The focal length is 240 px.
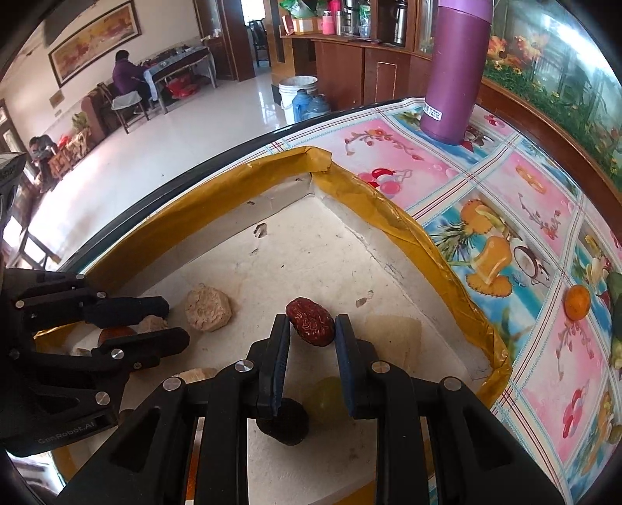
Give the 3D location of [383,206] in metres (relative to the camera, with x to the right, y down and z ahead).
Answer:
(0.040, -0.029, 0.125)

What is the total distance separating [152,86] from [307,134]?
3410 millimetres

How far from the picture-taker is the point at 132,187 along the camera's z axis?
152.9 cm

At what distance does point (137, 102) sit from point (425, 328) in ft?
12.142

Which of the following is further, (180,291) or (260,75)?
(260,75)

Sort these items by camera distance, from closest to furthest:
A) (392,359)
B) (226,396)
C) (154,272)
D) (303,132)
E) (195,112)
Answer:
(226,396), (392,359), (154,272), (303,132), (195,112)

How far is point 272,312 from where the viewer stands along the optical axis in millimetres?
140

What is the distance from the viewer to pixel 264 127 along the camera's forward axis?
5.654 ft

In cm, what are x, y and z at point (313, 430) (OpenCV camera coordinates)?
(0.2, 9.1, 10.3)

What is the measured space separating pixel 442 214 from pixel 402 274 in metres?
0.084

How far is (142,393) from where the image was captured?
4.42 inches

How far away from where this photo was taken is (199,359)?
0.415 feet

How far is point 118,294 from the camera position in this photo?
0.134 m

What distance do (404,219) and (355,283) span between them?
4.9cm

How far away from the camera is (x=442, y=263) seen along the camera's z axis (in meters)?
0.107

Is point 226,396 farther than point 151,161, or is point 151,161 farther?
point 151,161

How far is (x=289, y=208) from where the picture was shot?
0.174m
